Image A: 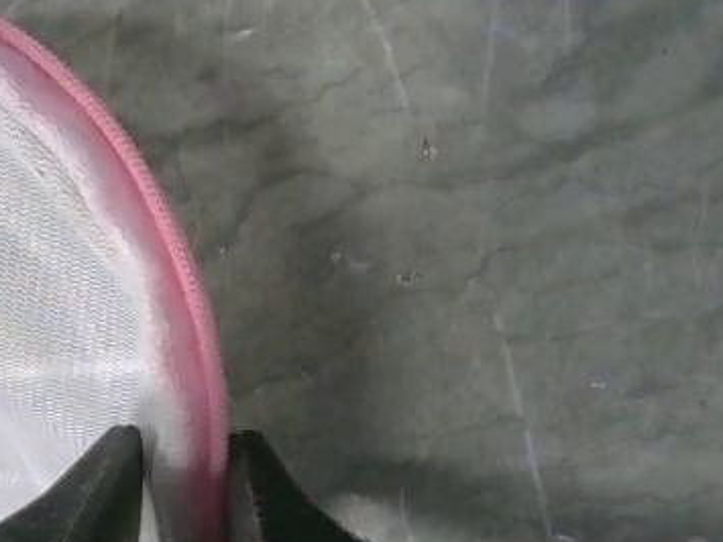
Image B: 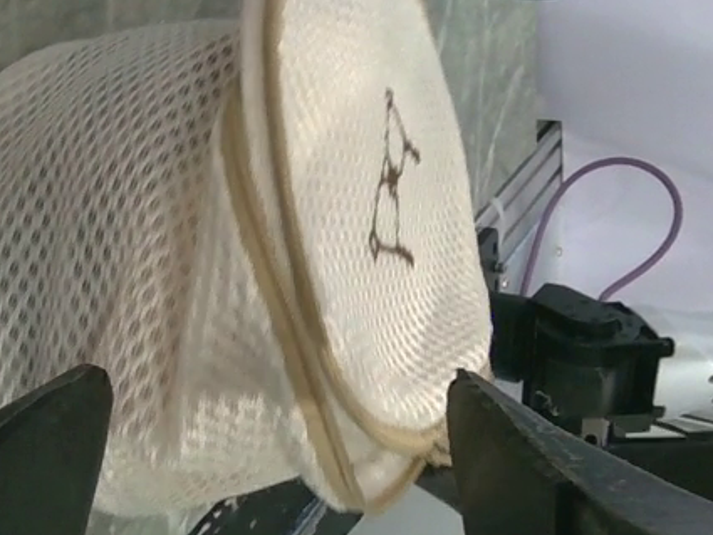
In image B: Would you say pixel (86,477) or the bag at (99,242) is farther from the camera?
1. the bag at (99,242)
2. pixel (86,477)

1.

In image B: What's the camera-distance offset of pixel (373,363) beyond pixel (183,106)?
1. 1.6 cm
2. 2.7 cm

2.

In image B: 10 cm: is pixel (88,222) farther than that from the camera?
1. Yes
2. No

1.

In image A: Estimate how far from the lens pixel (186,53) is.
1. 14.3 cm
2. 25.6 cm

1.

